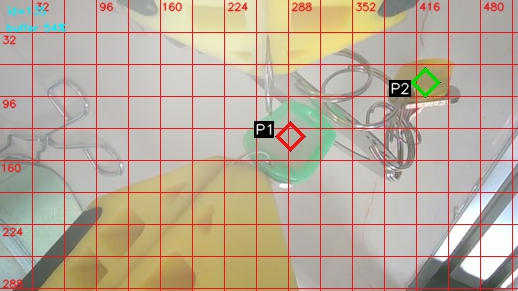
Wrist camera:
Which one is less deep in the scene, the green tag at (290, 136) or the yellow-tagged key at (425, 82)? The green tag is closer.
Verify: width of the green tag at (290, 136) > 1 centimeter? Yes
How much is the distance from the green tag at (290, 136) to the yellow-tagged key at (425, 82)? About 8.0 centimeters.
